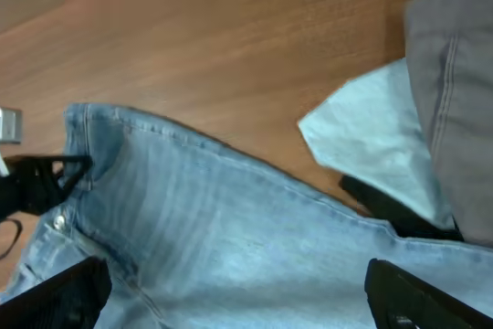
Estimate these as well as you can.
Quick one: lateral offset from the jaws to the pale-blue cloth near column 361, row 131? I need it in millimeters.
=> right: 130
The grey garment near column 468, row 35: how far above or below the gripper axis, as the wrist camera sees it? I need it in millimeters.
=> up: 67
Is the jeans near column 235, row 250 left or right of the gripper, and by how much? I need it in millimeters.
=> left: 4
Distance the end effector must still advance to come level with the grey garment near column 468, row 35? I need it in millimeters.
=> 217
Determine the left-right offset of the grey garment near column 468, row 35 from the fingertips. I need it in millimeters.
=> right: 206
how far do I still have to push forward to be even with the pale-blue cloth near column 361, row 131
I need it in millimeters.
=> 228
